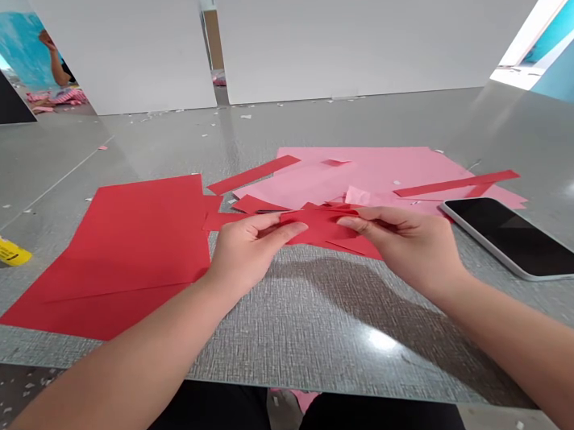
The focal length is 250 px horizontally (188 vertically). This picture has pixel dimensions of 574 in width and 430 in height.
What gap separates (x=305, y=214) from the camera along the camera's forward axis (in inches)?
9.67

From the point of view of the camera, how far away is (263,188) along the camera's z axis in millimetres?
450

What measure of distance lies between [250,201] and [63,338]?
0.33 meters

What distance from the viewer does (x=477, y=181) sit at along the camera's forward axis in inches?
19.41

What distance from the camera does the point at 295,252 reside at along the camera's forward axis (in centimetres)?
34.5

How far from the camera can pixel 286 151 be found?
1.852 feet

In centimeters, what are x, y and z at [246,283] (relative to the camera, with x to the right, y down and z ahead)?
(-3.5, 7.6, 21.7)

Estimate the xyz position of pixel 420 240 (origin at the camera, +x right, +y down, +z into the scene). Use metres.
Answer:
(0.101, 0.026, 0.227)

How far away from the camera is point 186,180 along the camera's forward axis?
46.8 centimetres

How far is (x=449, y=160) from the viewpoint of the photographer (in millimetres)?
533

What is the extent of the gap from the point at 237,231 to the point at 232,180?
10.99 inches

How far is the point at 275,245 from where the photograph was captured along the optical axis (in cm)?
23.1

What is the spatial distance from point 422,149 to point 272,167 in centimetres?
30.1

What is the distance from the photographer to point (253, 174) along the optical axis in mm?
493

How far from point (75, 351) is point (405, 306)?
344 mm

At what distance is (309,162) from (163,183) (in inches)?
11.81

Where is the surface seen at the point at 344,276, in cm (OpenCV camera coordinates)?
(6.4, 9.5, 32.3)

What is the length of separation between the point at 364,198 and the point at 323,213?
0.674 feet
